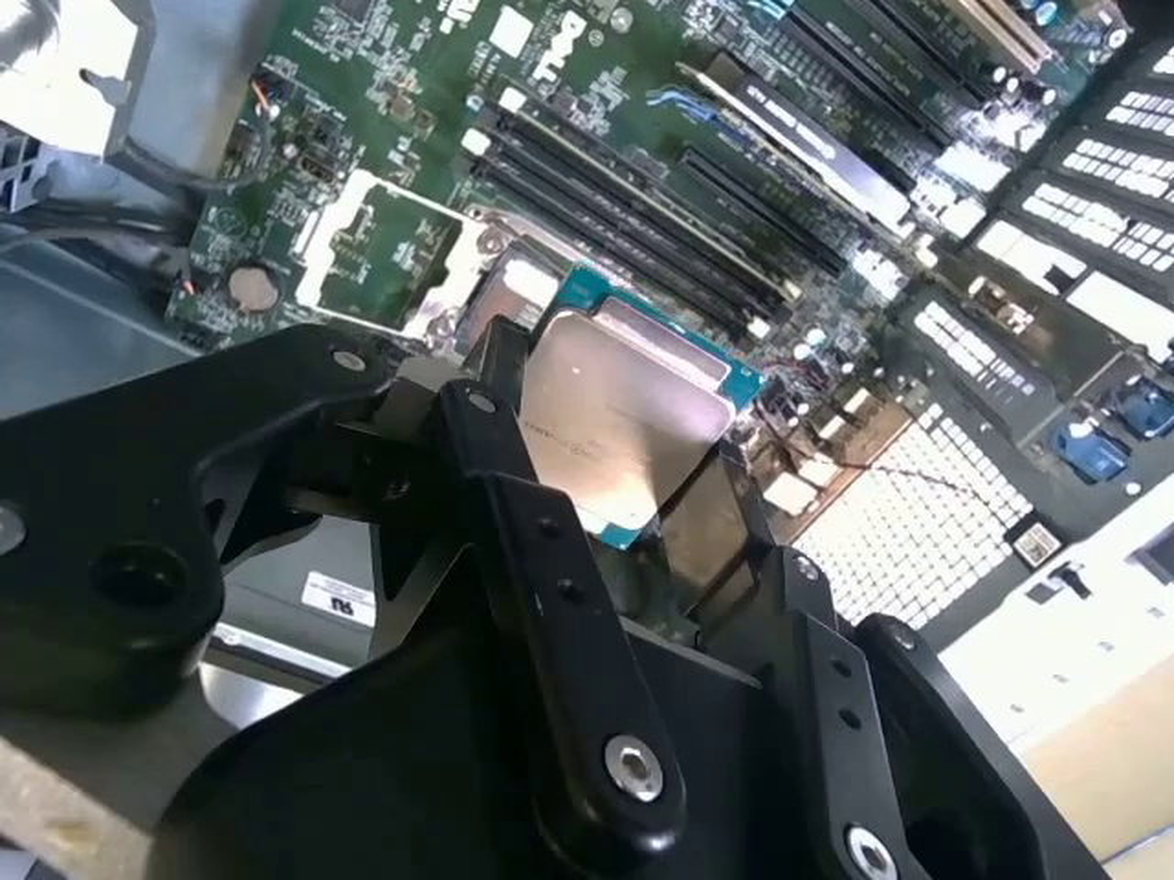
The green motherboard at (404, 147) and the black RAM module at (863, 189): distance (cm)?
Straight-line distance, the green motherboard at (404, 147) to the black RAM module at (863, 189): 17.6cm.

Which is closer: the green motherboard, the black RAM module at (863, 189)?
From the camera's viewpoint, the closer of the green motherboard and the black RAM module at (863, 189) is the black RAM module.

